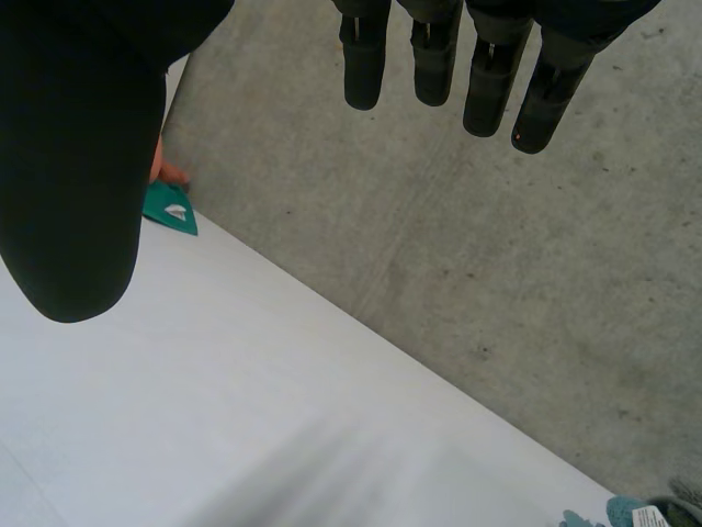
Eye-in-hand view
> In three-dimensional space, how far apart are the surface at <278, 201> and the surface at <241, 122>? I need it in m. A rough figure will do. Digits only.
0.18
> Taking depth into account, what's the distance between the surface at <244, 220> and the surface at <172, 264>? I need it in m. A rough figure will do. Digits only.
0.26
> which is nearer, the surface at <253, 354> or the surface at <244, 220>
surface at <253, 354>
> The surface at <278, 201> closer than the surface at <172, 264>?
No
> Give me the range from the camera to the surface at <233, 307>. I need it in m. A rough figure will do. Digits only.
0.58
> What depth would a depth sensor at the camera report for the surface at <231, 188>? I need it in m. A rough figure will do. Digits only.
0.87
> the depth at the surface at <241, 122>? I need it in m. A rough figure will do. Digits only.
0.85
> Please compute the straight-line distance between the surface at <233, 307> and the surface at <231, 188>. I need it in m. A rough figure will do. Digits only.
0.36
